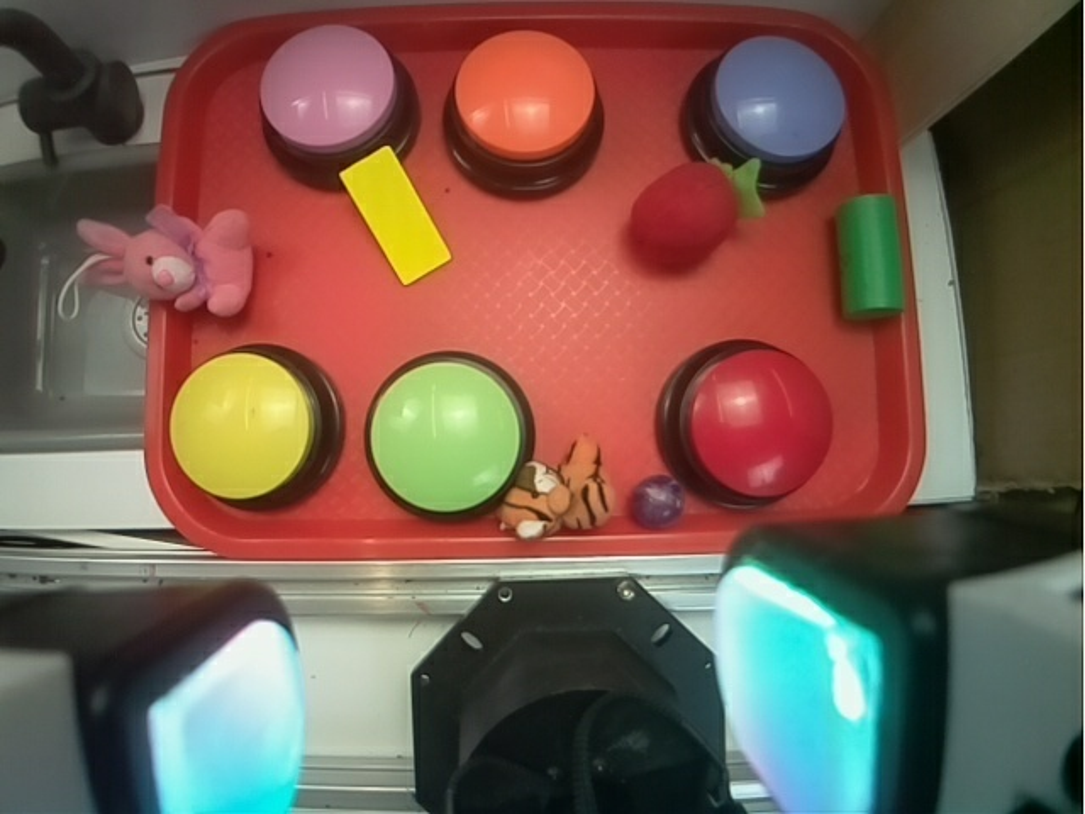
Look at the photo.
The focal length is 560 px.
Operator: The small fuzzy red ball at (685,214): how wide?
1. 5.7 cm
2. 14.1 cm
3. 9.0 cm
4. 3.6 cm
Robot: 1
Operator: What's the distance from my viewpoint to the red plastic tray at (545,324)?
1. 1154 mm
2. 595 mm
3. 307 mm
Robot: 3
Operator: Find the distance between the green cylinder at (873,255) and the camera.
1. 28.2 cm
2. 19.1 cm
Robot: 1
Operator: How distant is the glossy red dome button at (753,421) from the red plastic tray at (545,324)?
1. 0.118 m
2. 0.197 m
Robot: 1
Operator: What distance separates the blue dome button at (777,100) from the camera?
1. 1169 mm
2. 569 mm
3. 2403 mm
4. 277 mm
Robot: 4
